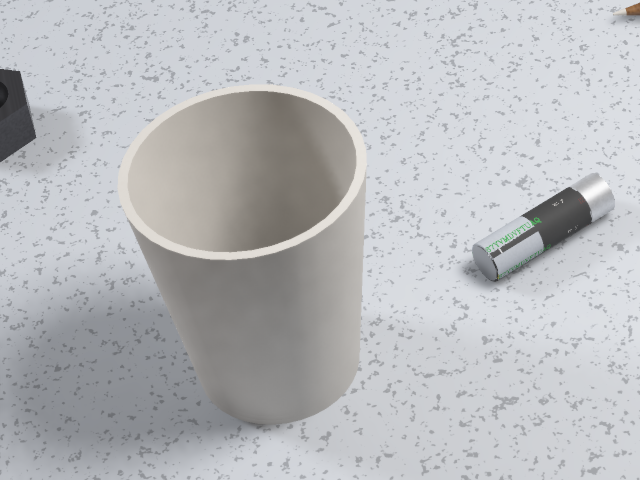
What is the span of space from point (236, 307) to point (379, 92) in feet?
0.578

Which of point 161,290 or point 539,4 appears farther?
point 539,4

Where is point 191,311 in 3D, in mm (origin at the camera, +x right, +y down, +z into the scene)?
(-38, 21, 691)

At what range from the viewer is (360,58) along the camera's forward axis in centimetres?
84.8

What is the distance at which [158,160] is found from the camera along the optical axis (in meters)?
0.709

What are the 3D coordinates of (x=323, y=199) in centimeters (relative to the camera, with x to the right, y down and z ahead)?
(0.1, -1.3, 72.6)

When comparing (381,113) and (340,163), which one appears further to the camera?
(381,113)

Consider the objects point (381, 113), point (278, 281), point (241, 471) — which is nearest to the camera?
point (278, 281)

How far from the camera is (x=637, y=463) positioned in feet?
2.306

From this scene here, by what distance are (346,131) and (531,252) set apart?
9.6 centimetres

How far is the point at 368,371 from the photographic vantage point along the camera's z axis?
74.1 centimetres

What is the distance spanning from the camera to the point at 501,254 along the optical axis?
753 millimetres

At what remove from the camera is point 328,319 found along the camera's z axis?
69.9 centimetres

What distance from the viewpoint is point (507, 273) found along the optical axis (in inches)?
29.83

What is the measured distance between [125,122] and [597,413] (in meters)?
0.219

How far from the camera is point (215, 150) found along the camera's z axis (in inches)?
28.42

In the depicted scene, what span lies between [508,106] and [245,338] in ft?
0.570

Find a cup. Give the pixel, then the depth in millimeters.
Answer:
(248,196), 735 millimeters
